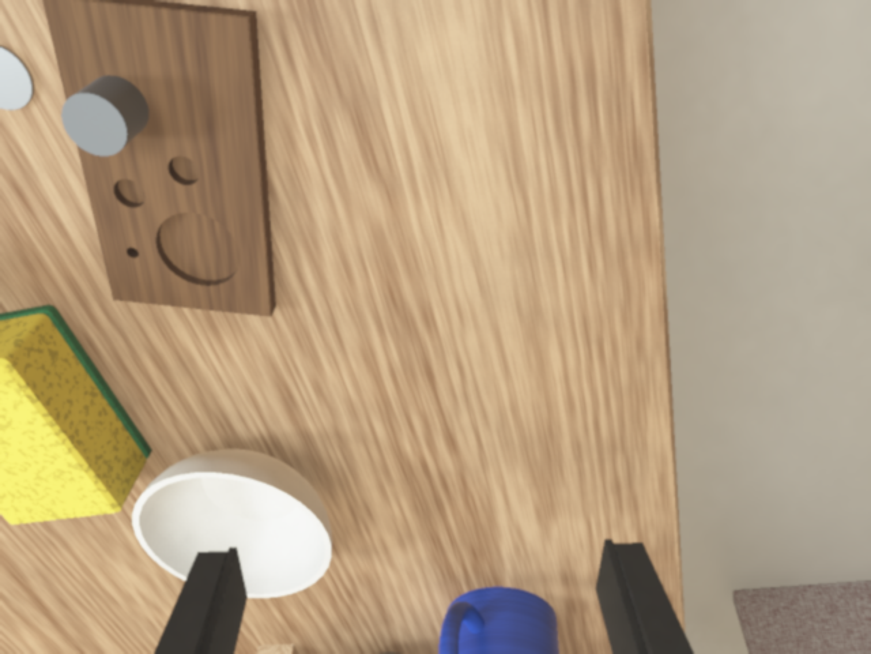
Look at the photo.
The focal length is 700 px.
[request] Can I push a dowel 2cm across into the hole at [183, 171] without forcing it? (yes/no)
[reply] no
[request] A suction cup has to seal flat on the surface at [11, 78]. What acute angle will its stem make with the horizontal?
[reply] approximately 90 deg
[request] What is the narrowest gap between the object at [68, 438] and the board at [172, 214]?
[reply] approximately 3cm
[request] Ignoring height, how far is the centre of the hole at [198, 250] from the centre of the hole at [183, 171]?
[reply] approximately 3cm
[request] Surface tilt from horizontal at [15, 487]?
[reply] approximately 0 deg
